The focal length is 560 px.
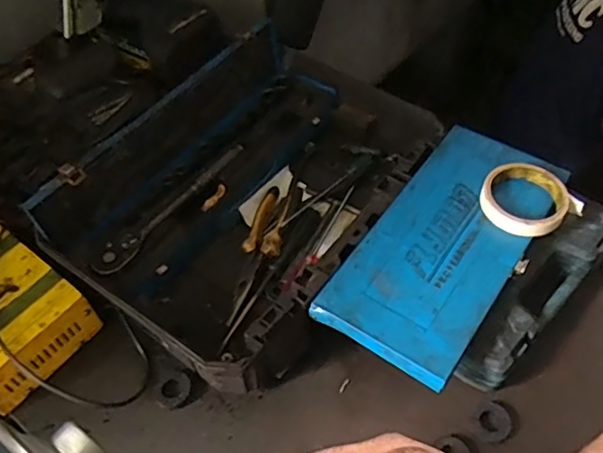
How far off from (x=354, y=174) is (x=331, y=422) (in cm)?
33.6

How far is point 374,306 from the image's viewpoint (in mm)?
562

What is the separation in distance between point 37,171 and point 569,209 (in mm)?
694

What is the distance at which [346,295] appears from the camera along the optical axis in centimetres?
57.1

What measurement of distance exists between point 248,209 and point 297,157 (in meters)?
0.117

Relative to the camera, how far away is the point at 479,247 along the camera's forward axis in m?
0.604

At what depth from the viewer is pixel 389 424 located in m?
0.581

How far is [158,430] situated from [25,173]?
0.433 m

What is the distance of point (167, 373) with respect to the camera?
617 millimetres

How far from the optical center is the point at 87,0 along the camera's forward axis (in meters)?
0.847

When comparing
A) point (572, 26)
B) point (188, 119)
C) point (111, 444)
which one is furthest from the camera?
point (572, 26)

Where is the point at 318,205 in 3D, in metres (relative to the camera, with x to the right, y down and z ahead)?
(0.023, -0.027, 0.731)

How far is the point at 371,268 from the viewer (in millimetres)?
591

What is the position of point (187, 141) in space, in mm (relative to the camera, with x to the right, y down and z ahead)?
(-153, -114, 751)

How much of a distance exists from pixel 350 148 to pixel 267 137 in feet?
0.394

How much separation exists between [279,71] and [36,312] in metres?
0.471

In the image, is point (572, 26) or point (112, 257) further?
point (572, 26)

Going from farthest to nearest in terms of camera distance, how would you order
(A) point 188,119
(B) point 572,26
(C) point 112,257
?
1. (B) point 572,26
2. (A) point 188,119
3. (C) point 112,257

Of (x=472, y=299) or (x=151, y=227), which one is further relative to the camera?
(x=151, y=227)

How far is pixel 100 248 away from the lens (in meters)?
0.647

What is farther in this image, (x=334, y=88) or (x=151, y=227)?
(x=334, y=88)

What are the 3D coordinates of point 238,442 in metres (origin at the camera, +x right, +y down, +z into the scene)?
(-0.064, 0.220, 0.569)

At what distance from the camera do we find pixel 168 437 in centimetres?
57.1
